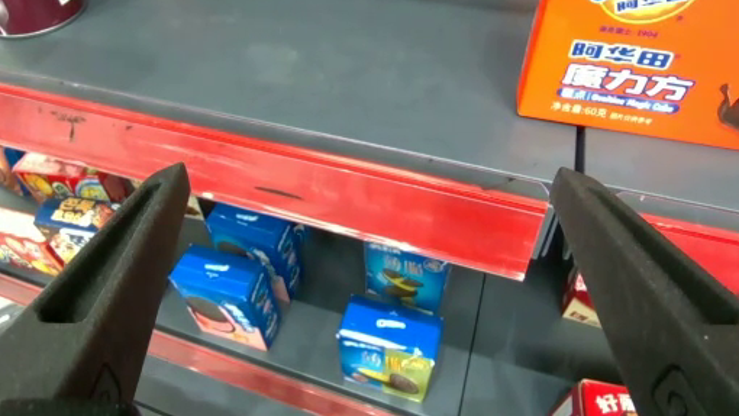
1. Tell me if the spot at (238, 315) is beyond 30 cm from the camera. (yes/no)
yes
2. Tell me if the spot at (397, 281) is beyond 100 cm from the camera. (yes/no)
no
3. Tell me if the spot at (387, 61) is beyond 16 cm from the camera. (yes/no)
yes
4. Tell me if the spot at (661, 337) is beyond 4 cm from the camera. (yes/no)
yes
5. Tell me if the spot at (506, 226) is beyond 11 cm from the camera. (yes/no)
yes
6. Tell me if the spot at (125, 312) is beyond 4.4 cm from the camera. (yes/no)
yes
